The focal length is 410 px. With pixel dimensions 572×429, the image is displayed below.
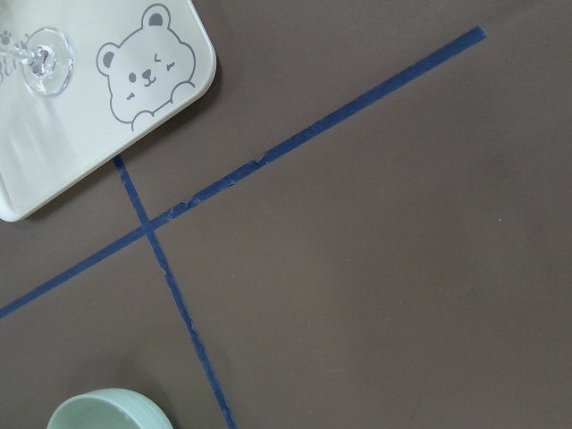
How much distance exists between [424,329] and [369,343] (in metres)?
0.044

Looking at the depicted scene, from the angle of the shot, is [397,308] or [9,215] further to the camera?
[9,215]

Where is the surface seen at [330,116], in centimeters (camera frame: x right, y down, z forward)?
(3.4, -7.7, 33.0)

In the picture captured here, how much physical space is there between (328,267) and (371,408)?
11.8cm

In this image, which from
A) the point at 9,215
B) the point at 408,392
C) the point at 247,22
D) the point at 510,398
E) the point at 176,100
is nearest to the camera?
the point at 510,398

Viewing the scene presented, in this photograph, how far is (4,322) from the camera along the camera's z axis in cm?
47.2

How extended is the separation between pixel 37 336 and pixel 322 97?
39.9cm

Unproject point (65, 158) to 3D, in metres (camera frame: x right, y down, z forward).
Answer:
(-0.227, -0.056, 0.423)

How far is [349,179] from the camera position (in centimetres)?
32.7

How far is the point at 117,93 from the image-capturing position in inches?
15.66

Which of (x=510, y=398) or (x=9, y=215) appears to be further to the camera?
(x=9, y=215)

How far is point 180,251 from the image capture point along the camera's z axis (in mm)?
385

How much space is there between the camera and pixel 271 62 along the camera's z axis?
0.344m

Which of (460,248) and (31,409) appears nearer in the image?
(460,248)

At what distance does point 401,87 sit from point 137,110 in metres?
0.241

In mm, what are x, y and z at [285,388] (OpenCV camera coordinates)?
(-1, 151, 356)

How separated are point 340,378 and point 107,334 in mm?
241

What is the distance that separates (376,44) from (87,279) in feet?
1.166

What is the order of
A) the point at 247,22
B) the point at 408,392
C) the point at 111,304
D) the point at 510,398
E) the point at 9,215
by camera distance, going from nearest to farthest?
the point at 510,398
the point at 408,392
the point at 247,22
the point at 111,304
the point at 9,215

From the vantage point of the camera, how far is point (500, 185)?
0.291 metres

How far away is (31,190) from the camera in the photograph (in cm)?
44.1

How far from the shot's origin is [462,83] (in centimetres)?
29.6

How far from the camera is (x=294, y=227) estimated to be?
0.345 meters
